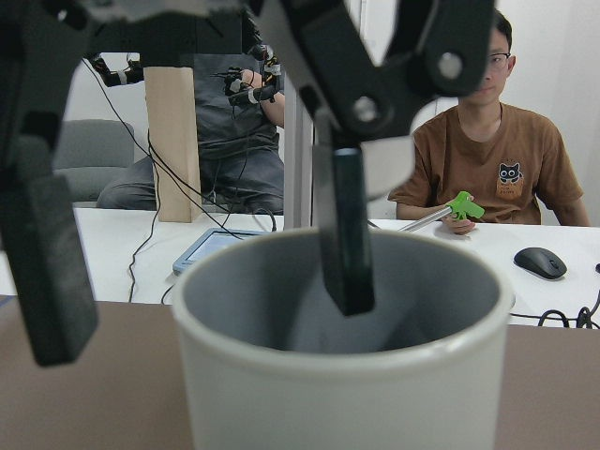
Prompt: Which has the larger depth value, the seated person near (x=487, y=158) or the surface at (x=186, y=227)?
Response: the seated person near (x=487, y=158)

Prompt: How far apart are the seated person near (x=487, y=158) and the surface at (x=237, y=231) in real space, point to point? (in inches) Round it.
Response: ~33 in

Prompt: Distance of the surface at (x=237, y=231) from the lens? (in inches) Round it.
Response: ~40 in

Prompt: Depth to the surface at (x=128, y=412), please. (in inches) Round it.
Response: ~15 in

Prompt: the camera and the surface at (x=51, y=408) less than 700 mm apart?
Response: yes

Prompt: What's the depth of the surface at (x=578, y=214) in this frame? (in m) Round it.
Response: ~1.36 m

